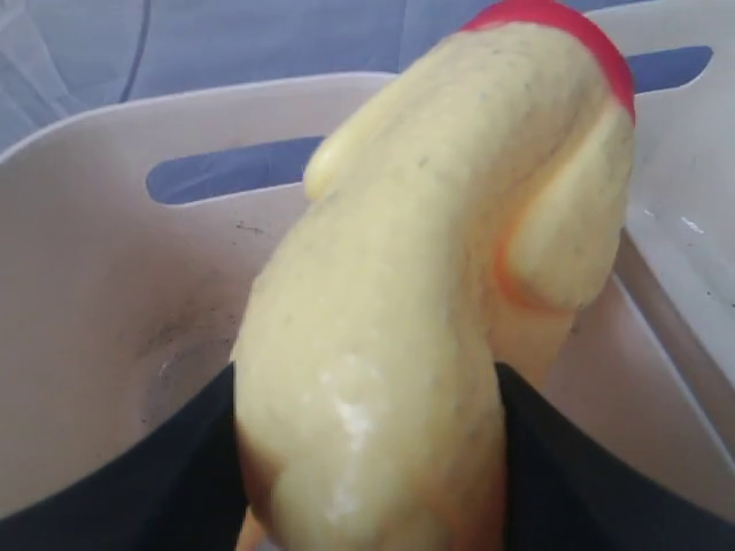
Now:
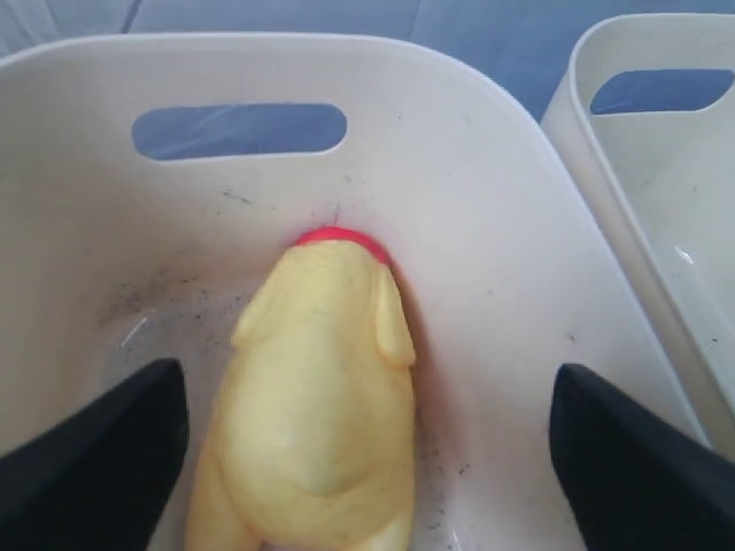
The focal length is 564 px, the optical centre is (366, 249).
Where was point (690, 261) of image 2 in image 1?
[700, 231]
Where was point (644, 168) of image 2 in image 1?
[641, 147]
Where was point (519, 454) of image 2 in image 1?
hidden
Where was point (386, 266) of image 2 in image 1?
hidden
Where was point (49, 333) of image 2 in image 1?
[94, 373]
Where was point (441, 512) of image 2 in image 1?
hidden
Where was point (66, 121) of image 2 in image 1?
[85, 185]
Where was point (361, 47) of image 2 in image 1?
[342, 80]
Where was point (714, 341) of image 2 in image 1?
[731, 307]
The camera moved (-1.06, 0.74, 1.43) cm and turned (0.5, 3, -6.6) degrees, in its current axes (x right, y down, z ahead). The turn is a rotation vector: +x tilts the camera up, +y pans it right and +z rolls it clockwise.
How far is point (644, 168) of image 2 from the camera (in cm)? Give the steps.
In image 1: (641, 147)
Lens distortion: small
Without the rotation = (641, 147) rotated by (-0.5, -3, 6.6) degrees = (614, 184)
Shift in x = 614 - 644 = -30 px
Pixels from centre = 614 - 366 = 248 px
Depth = (focal length * move right - pixels from centre * move ahead) / shift = (564 * (-1.06) - 248 * 1.43) / (-30) = (-597.84 - 354.64) / (-30) = -952.48 / (-30) = 31.7 cm
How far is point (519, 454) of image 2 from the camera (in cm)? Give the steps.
In image 1: hidden, so can't triangulate
Depth by eye: about 20.1 cm
